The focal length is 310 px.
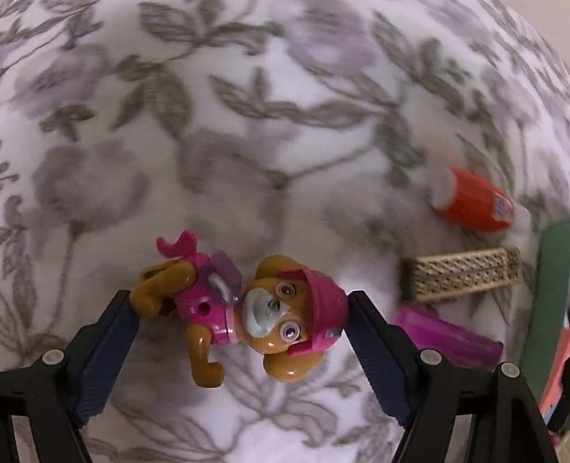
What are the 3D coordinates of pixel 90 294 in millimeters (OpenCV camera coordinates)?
(-87, 30, 118)

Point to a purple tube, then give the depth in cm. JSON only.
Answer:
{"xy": [446, 338], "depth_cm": 13.2}

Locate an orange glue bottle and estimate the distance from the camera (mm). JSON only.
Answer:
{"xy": [474, 201], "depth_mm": 132}

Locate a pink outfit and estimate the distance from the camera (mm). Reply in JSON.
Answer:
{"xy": [222, 322], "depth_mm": 103}

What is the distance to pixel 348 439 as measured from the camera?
5.00 inches

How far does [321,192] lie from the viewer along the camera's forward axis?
0.140 m

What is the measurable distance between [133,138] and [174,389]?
119 mm

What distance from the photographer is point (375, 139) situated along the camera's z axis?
0.147m

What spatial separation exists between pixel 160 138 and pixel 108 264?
0.210 feet

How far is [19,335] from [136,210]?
95mm

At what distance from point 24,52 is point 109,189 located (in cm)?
13.6

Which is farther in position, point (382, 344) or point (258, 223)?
point (258, 223)

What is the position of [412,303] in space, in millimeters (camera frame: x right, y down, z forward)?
(63, 35, 139)

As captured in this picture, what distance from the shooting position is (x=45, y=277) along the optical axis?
11.5cm

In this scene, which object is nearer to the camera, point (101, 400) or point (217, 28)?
point (101, 400)

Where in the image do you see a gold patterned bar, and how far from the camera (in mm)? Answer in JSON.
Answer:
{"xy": [466, 275], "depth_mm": 132}

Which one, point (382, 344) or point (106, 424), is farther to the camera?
point (106, 424)

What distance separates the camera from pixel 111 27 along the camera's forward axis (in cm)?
13.6

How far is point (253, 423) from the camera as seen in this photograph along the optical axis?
122 mm

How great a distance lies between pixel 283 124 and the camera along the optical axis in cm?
14.1

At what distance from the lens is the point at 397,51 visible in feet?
0.521
